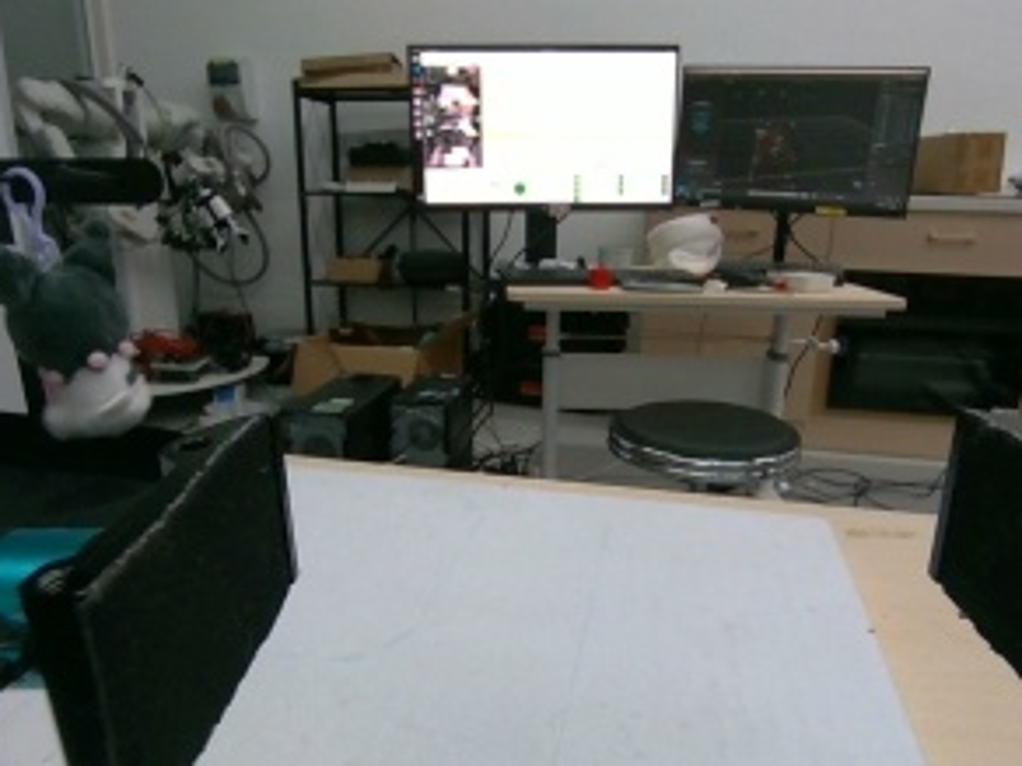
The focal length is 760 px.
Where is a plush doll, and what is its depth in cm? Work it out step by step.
Location: (61, 302)
Opposite edges: (15, 345), (123, 317)
Size in pixels = √((123 − 15)² + (345 − 317)²) = 112 px
True size ≈ 6.2 cm
Depth = focal length × true size ÷ size in pixels = 760 × 6.2 ÷ 112 = 42.1 cm
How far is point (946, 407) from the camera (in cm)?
254.6
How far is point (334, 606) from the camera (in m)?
0.344
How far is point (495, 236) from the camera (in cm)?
325.8
